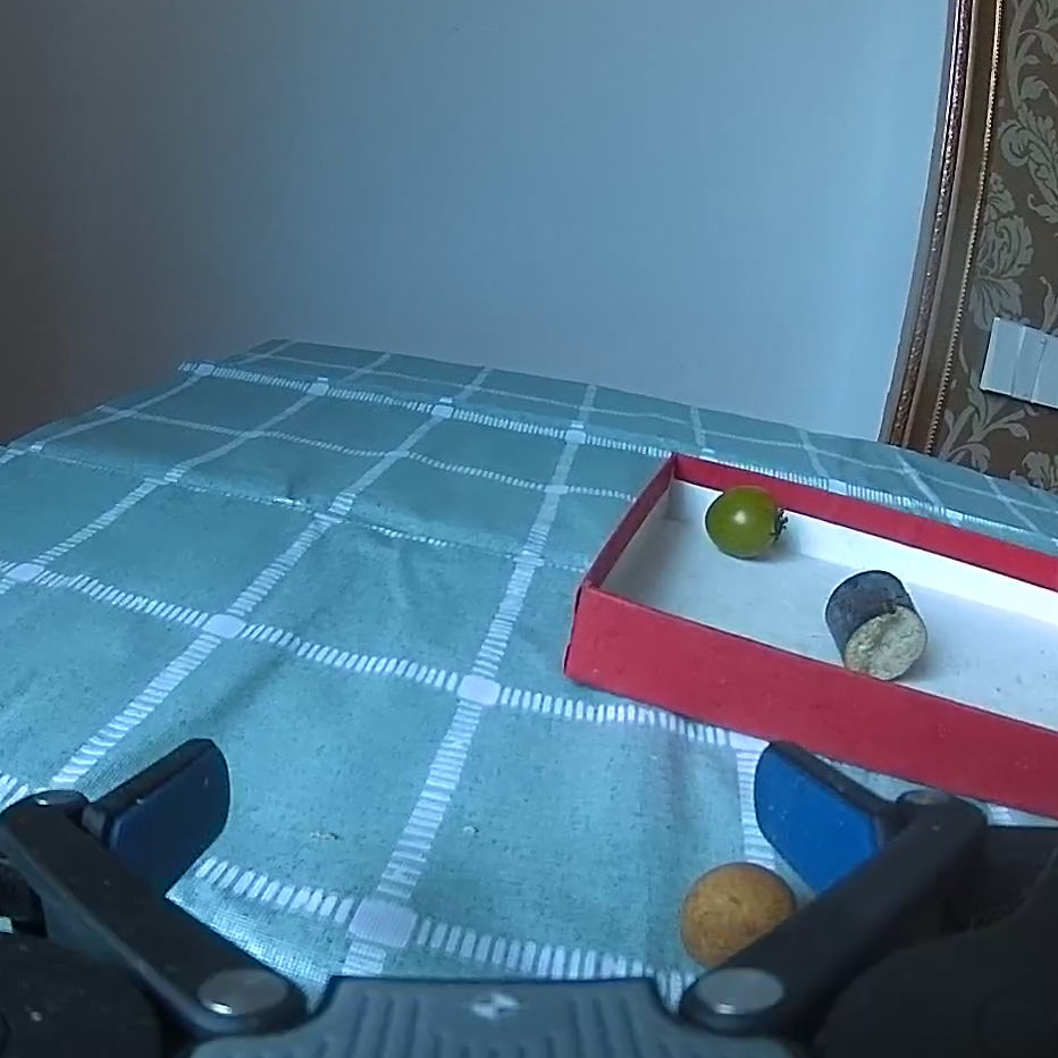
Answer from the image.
please estimate depth for the green fruit at (x=747, y=523)
I need it in cm. Answer in a sentence.
Answer:
The camera is separated from the green fruit at (x=747, y=523) by 38.1 cm.
How wide does the hand have to open to take the green fruit at (x=747, y=523)? I need it in cm. Answer in a sentence.
Answer:
From the image, the width of the green fruit at (x=747, y=523) is estimated at 3.5 cm.
